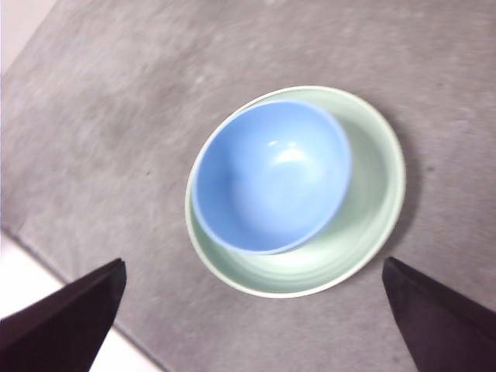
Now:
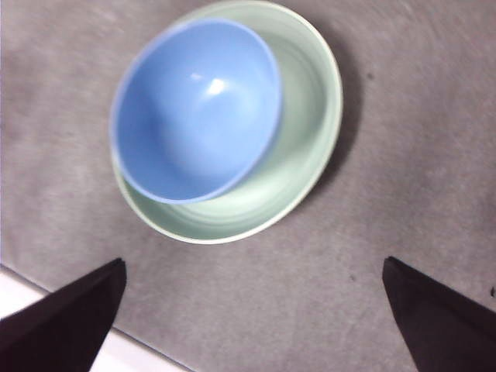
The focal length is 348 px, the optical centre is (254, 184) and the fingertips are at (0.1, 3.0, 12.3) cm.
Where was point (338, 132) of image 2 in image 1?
[398, 214]
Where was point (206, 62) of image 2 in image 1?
[283, 134]
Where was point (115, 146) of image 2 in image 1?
[194, 192]
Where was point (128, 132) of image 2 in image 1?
[206, 180]
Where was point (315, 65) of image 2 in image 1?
[379, 150]
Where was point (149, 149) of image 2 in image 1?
[222, 199]
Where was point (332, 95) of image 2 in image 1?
[394, 180]
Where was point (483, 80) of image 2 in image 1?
out of view
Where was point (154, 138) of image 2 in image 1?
[227, 190]
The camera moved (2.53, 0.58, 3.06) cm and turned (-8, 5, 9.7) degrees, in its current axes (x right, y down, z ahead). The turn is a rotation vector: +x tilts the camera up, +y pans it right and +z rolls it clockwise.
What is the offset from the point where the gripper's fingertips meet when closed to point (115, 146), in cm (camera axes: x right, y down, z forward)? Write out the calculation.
In image 1: (194, 192)
Lens distortion: small
Without the rotation = (194, 192) rotated by (8, -5, -9.7) degrees = (160, 156)
Disparity in x = 160 - 115 = 45 px
Pixels from centre = 160 - 254 = -94 px
Depth = (focal length * move right - pixels from centre * move ahead) / disparity = (348 * 2.53 - (-94) * 3.06) / 45 = (880.44 - (-287.64)) / 45 = 1168.08 / 45 = 26.0 cm
Right of the camera = (x - centre x) * depth / focal length = (115 - 254) * 26.0 / 348 = -10.4 cm
Down from the camera = (y - centre y) * depth / focal length = (146 - 184) * 26.0 / 348 = -2.8 cm
From the fingertips = (right, down, depth) - fingertips = (-10.4, -2.8, 26.0) - (0.1, 3.0, 12.3) = (-10.5, -5.8, 13.7) cm
Between the fingers? no
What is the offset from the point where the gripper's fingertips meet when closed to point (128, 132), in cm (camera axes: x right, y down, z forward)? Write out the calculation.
In image 1: (206, 180)
Lens distortion: small
Without the rotation = (206, 180) rotated by (8, -5, -9.7) degrees = (170, 142)
Disparity in x = 170 - 128 = 42 px
Pixels from centre = 170 - 254 = -84 px
Depth = (focal length * move right - pixels from centre * move ahead) / disparity = (348 * 2.53 - (-84) * 3.06) / 42 = (880.44 - (-257.04)) / 42 = 1137.48 / 42 = 27.1 cm
Right of the camera = (x - centre x) * depth / focal length = (128 - 254) * 27.1 / 348 = -9.8 cm
Down from the camera = (y - centre y) * depth / focal length = (132 - 184) * 27.1 / 348 = -4.0 cm
From the fingertips = (right, down, depth) - fingertips = (-9.8, -4.0, 27.1) - (0.1, 3.0, 12.3) = (-9.9, -7.0, 14.8) cm
Between the fingers? no
